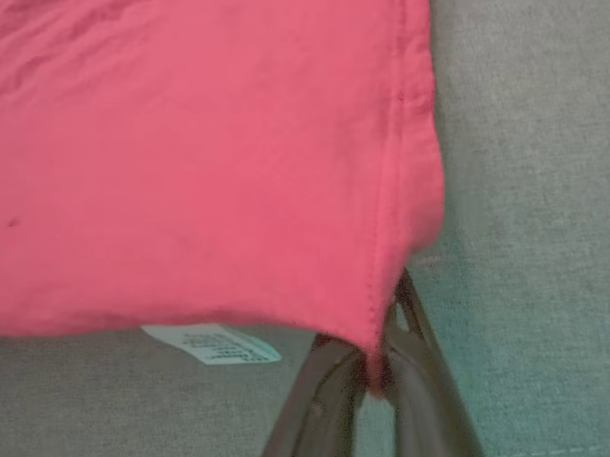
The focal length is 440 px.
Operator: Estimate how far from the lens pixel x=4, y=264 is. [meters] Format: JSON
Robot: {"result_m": 0.196}
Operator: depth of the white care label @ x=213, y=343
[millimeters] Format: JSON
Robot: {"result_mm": 175}
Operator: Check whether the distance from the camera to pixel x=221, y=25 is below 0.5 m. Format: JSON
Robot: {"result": true}
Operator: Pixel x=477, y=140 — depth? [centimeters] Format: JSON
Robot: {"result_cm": 17.5}
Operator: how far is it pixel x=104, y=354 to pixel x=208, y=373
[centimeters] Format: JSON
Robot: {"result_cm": 4.8}
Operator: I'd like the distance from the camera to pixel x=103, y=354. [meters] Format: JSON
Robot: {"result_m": 0.191}
